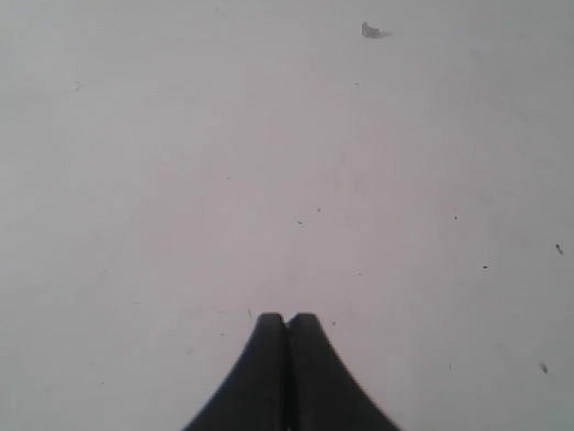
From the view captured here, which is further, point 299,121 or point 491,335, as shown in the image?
point 299,121

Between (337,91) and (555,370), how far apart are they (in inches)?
10.08

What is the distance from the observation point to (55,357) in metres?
0.276

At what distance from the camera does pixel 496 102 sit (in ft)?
1.288

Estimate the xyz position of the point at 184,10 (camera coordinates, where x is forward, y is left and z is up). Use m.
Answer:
(0.555, 0.105, 0.210)

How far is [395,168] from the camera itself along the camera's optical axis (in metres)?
0.354

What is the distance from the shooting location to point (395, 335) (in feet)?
0.870

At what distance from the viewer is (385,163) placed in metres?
0.358

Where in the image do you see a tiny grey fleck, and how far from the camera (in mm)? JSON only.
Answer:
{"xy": [374, 31], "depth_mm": 485}

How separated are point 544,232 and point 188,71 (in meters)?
0.312

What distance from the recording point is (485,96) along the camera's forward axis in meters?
0.398

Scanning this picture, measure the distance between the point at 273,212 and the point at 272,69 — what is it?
17.4 centimetres

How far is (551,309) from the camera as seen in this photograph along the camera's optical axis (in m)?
0.269

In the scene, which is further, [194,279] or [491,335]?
[194,279]

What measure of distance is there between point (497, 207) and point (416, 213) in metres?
0.046

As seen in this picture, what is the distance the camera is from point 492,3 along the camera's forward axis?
0.498m

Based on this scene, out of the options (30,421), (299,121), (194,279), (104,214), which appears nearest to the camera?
(30,421)

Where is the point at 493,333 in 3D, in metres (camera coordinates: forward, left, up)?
(0.262, -0.098, -0.056)
